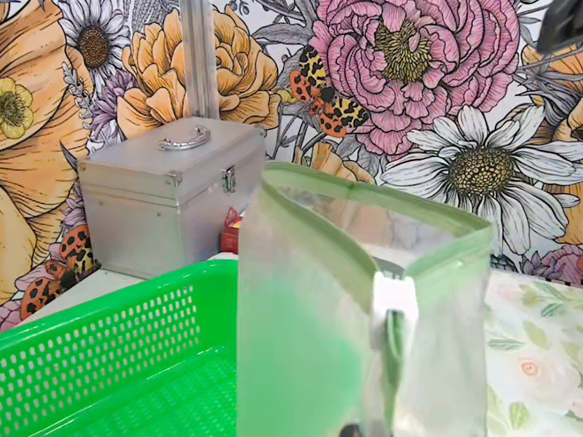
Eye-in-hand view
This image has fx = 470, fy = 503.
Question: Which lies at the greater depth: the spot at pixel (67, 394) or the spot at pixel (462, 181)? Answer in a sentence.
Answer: Of the spot at pixel (67, 394) and the spot at pixel (462, 181), the one with the larger depth is the spot at pixel (462, 181).

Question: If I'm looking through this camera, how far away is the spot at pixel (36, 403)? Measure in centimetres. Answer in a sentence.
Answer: The range from the camera to the spot at pixel (36, 403) is 50.3 centimeters.

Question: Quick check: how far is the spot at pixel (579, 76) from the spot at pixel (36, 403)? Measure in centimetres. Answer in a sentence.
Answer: Measured point to point, the spot at pixel (579, 76) and the spot at pixel (36, 403) are 76.6 centimeters apart.

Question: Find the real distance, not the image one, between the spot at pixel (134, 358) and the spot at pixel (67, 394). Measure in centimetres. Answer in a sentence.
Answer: Between the spot at pixel (134, 358) and the spot at pixel (67, 394), the distance is 6.3 centimeters.

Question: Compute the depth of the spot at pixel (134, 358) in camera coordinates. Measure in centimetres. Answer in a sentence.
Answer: From the lens, the spot at pixel (134, 358) is about 54.9 centimeters away.

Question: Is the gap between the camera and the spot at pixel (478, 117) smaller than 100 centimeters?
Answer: yes

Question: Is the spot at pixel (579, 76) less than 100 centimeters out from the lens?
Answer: yes

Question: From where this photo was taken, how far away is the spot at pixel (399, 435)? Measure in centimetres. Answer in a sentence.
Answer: The z-distance from the camera to the spot at pixel (399, 435) is 11.8 centimeters.

